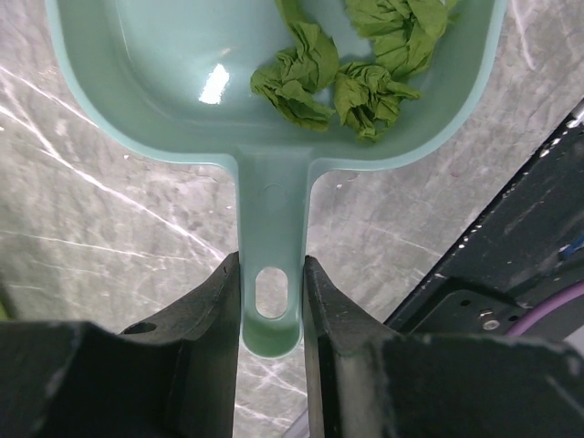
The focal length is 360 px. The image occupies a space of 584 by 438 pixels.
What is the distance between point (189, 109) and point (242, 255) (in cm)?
6.4

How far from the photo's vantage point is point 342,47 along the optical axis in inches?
5.18

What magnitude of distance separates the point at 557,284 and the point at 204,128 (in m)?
0.23

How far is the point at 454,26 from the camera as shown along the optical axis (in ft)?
0.40

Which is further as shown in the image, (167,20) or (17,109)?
(17,109)

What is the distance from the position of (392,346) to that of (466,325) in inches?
9.54

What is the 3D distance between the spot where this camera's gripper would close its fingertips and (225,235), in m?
0.07

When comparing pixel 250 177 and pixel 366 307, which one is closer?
pixel 250 177

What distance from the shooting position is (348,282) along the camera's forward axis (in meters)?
0.23

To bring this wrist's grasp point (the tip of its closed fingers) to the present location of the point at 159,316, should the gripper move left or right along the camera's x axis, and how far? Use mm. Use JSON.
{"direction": "left", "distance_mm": 26}

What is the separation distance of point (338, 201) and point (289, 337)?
0.08 m

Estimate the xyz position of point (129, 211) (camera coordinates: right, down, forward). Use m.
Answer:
(-0.089, -0.006, 0.196)

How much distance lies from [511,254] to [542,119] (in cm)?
8.4

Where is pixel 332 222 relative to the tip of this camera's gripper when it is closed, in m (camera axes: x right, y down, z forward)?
(0.029, -0.017, 0.052)

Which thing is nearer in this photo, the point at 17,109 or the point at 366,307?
the point at 17,109

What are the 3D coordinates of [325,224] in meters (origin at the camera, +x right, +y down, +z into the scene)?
(0.019, 0.002, 0.202)

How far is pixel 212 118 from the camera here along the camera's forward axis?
0.15 meters

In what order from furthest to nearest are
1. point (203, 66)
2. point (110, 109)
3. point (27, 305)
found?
point (27, 305), point (203, 66), point (110, 109)

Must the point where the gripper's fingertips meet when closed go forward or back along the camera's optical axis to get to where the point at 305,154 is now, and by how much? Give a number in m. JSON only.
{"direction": "back", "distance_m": 0.024}

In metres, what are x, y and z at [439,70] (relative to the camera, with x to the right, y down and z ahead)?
(0.054, -0.055, 0.128)

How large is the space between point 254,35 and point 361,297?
172 mm

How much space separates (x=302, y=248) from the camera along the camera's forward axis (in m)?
0.14

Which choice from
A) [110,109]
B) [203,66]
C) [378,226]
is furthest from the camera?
[378,226]

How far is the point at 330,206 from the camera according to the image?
0.640ft

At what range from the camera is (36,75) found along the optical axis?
153 mm

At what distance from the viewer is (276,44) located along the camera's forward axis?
0.448ft

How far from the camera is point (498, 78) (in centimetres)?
15.5
